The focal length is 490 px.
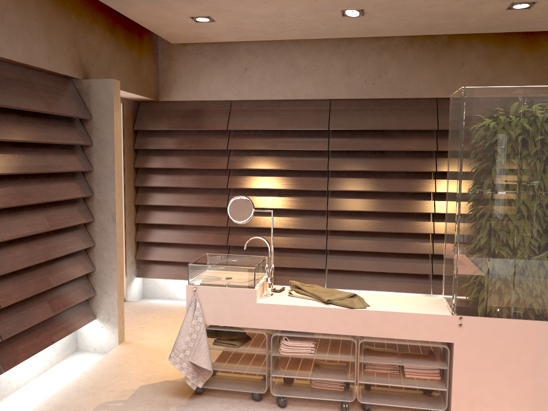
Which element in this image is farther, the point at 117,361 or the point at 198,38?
the point at 198,38

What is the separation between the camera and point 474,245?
8.44ft

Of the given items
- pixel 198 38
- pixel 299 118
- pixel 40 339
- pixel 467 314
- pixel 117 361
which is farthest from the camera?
pixel 299 118

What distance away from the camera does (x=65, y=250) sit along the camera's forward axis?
3.39m

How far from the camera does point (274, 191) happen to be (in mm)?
4830

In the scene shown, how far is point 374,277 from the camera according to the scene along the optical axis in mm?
4702

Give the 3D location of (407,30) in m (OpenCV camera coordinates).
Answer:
(1.11, -1.45, 4.05)

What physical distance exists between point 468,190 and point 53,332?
277 centimetres

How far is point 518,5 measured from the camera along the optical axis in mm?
3420

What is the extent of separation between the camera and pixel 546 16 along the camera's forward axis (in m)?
3.61

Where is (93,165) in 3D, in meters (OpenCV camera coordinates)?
(-1.35, -0.30, 3.68)

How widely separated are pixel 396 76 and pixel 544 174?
7.51ft

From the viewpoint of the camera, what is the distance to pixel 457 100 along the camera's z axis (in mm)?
2626

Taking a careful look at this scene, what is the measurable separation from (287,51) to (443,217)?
2.14 meters

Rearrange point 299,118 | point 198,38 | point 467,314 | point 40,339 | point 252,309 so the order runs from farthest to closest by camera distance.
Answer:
point 299,118, point 198,38, point 40,339, point 252,309, point 467,314

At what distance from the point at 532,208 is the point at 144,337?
2943 millimetres

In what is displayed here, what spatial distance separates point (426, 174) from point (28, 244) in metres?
3.34

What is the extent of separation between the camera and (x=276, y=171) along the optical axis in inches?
190

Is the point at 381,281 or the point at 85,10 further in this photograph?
the point at 381,281

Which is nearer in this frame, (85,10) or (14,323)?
(14,323)

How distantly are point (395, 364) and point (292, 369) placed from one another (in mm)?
599

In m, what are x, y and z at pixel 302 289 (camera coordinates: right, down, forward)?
(0.17, 0.51, 2.98)

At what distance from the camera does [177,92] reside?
492cm
